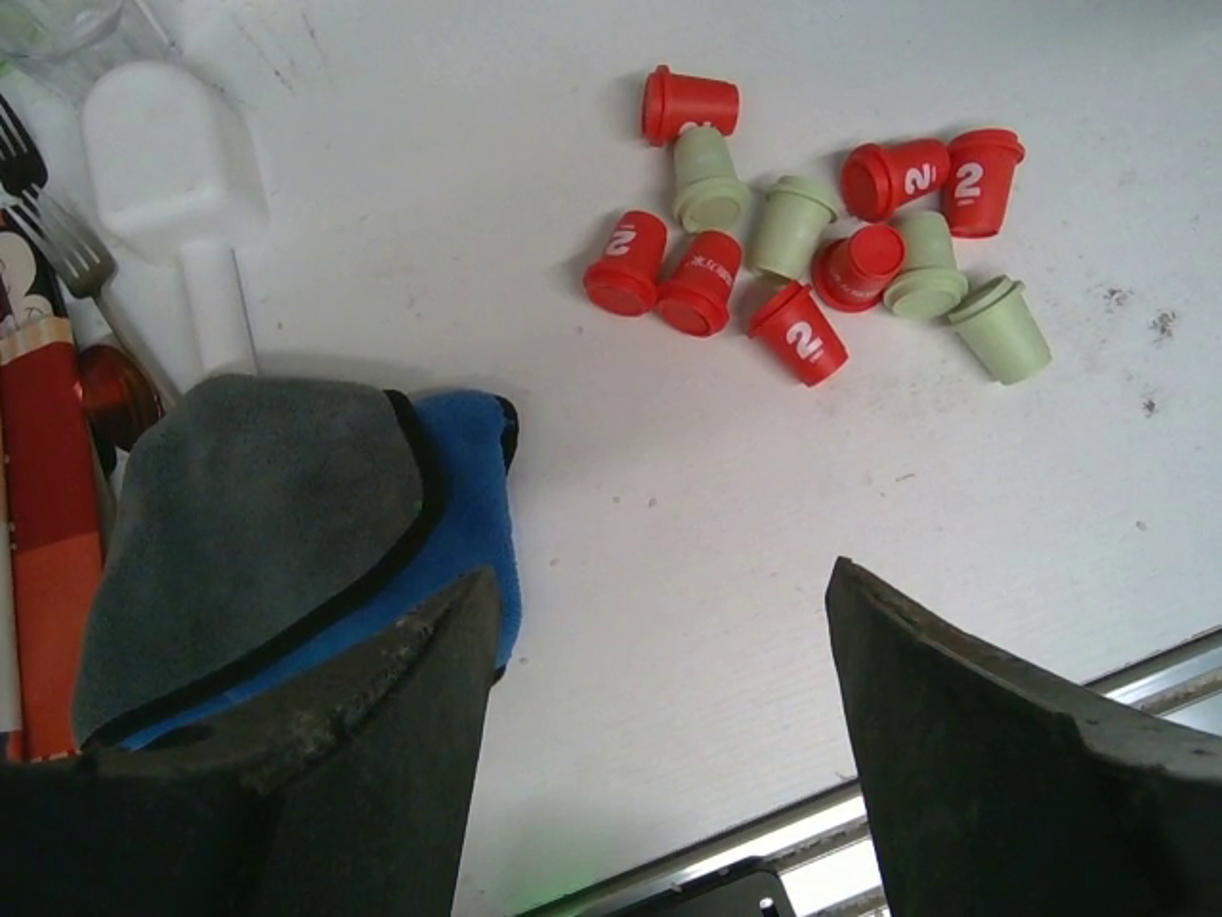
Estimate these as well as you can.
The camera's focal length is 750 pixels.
quick one: does the pale green tapered plastic capsule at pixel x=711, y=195 move right or left to get to the blue cloth at pixel x=464, y=421?
left
Is the pale green tapered plastic capsule narrow enough to be grasped by fingers that can open only to 0.48 inches? (yes/no)
no
vertically in the picture, does the blue cloth at pixel x=464, y=421 go down or up to reach the pale green tapered plastic capsule?
up
